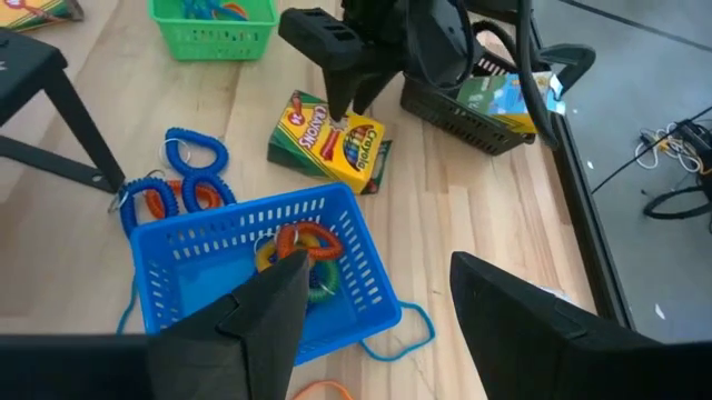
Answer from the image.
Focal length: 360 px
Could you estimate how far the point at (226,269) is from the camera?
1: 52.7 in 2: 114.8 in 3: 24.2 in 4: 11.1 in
4

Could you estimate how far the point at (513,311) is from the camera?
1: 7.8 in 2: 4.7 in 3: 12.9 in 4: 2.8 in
4

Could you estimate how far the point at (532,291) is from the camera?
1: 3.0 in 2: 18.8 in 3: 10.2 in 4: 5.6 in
1

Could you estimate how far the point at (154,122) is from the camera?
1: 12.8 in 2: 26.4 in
1

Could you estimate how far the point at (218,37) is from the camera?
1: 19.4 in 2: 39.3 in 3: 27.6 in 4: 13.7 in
4

